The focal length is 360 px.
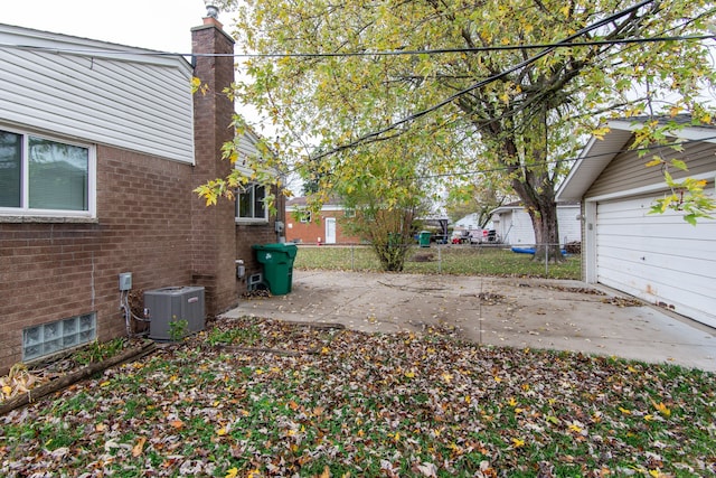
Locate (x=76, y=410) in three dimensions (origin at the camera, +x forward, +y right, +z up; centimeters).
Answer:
(304, -238, -145)

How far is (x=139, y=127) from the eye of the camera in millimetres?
5090

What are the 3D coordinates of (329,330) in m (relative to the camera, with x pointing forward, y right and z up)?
(5.41, -0.43, -1.38)

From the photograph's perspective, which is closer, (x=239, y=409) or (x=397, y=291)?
(x=239, y=409)

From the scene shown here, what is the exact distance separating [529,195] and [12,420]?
13780 millimetres

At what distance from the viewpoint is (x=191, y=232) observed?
611cm

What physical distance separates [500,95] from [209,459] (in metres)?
5.48

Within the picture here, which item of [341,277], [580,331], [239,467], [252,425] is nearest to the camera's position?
[239,467]

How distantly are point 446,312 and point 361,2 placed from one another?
5.53 m

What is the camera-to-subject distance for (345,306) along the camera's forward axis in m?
7.03

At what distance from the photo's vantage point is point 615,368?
397 cm

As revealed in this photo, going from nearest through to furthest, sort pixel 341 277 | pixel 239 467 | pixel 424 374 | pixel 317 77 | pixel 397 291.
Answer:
pixel 239 467, pixel 424 374, pixel 317 77, pixel 397 291, pixel 341 277

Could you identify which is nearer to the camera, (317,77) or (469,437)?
(469,437)

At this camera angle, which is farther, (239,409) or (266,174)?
(266,174)

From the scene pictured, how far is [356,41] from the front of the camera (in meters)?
6.00

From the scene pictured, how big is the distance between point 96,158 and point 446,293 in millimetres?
6894

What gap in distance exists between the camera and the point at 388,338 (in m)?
5.04

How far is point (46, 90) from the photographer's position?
3.91m

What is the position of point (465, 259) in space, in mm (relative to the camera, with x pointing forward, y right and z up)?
(16766, 5049, -942)

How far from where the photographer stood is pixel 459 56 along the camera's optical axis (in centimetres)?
723

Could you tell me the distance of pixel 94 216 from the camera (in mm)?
4508

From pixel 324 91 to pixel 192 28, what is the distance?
8.22 ft

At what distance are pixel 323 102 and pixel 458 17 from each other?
253 centimetres
